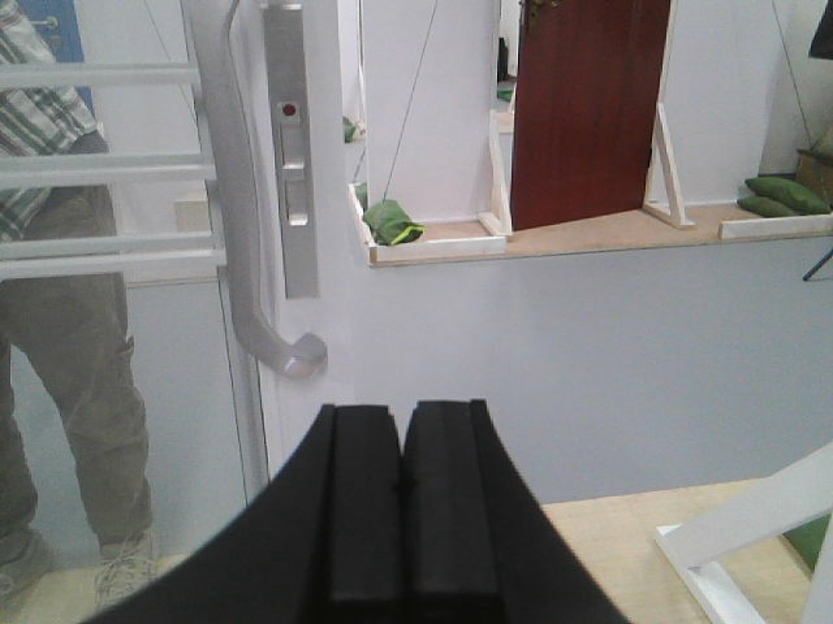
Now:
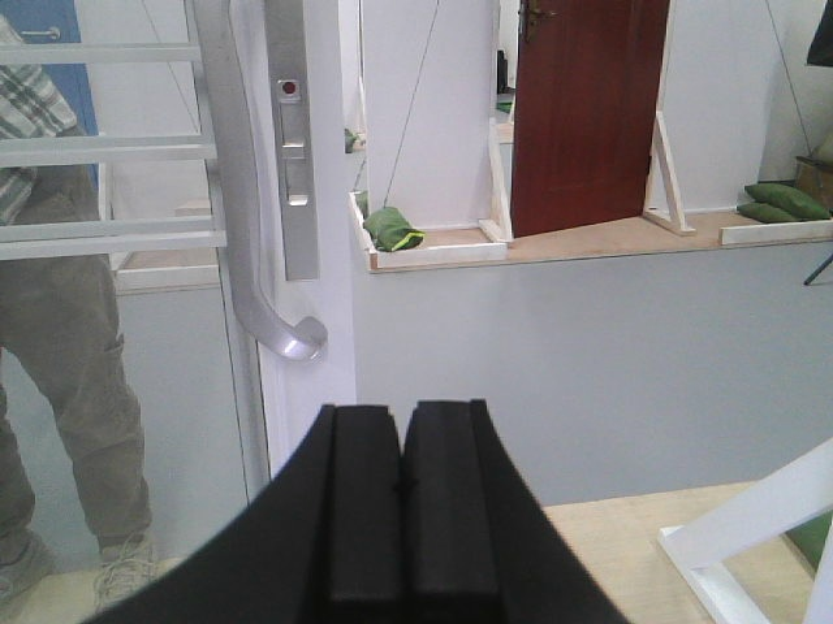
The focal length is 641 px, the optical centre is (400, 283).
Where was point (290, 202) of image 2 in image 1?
[290, 221]
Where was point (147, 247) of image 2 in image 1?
[148, 266]
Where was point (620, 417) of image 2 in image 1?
[618, 414]
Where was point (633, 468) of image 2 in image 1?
[631, 465]
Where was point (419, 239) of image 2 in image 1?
[419, 233]
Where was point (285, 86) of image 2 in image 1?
[285, 108]
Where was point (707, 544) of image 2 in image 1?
[703, 543]
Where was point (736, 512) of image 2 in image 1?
[732, 513]
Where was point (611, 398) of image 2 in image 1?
[609, 394]
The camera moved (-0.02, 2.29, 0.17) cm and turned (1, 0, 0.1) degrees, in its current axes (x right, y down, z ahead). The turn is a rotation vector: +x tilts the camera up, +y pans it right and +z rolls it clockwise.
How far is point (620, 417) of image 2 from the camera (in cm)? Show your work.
Same point in image 1: (618, 414)
Lens distortion: small
Corrected for the turn = (618, 414) rotated by (-1, 0, -0.1) degrees = (619, 425)
Shift in y = 425 − 417 = 8 px, too small to triangulate
Depth by eye ≈ 178.2 cm
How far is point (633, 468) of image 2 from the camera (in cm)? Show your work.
Same point in image 1: (631, 465)
Lens distortion: small
Corrected for the turn = (631, 465) rotated by (-1, 0, -0.1) degrees = (633, 477)
Shift in y = 477 − 468 = 9 px, too small to triangulate
Depth by eye ≈ 157.5 cm
